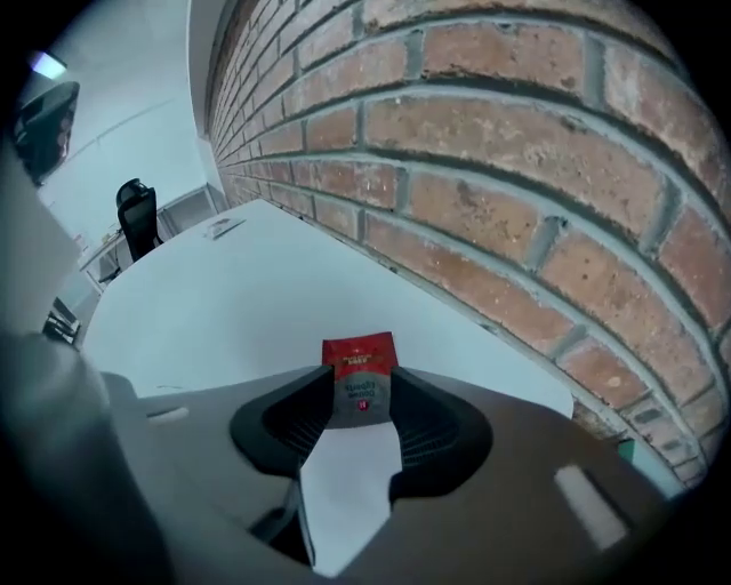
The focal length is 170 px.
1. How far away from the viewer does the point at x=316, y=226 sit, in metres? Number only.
0.276
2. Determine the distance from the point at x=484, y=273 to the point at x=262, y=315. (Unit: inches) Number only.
7.8
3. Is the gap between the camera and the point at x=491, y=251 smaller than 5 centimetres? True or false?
False
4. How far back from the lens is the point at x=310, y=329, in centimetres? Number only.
14.4
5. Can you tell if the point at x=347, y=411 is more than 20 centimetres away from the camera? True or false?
False
